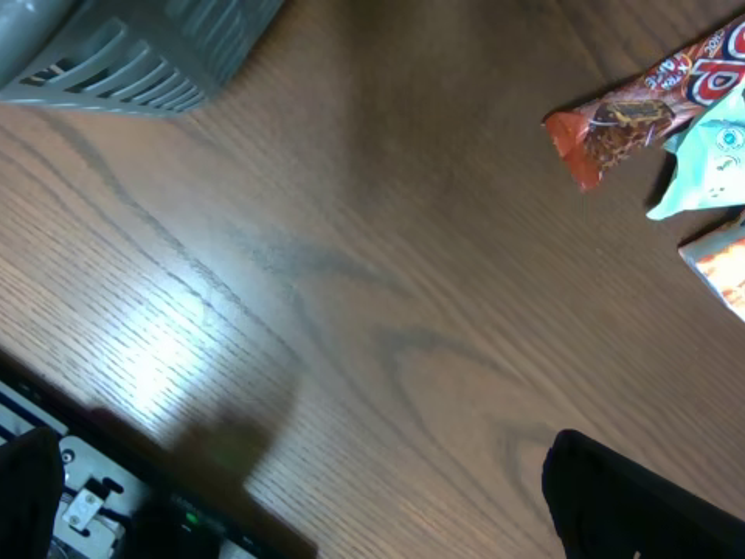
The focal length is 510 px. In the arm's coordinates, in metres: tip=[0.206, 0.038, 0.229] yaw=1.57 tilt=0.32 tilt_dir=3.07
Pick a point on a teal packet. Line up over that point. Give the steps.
Teal packet: at (734, 171)
Where the gripper would land: (291, 280)
Gap right in the picture: about 0.251 m
Gap up in the picture: about 0.071 m
Picture right, in the arm's axes = (cos(yaw), sin(yaw)) = (cos(1.57), sin(1.57)) = (0.001, 1.000)
Picture up, in the arm's axes = (-sin(yaw), cos(yaw)) = (-1.000, 0.001)
Move = gap right * picture right + gap up * picture up = 0.251 * (0.001, 1.000) + 0.071 * (-1.000, 0.001) = (-0.071, 0.251) m
Goal = tip + move = (0.206, 0.038) + (-0.071, 0.251) = (0.135, 0.289) m
Length of the move = sqrt((-0.071)^2 + 0.251^2) = 0.261 m
Already lined up (within 0.02 m)? 0.261 >= 0.02, so no
